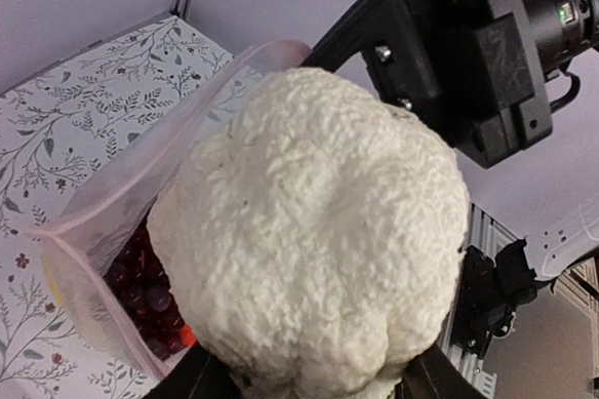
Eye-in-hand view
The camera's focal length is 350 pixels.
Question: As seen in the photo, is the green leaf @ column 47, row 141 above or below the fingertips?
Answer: above

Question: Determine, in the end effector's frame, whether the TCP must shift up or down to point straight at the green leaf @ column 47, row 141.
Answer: down

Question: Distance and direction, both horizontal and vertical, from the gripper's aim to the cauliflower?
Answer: left 0.1 centimeters and up 4.5 centimeters

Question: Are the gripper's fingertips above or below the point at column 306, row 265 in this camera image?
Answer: below

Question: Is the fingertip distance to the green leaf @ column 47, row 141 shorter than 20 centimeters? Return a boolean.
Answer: false

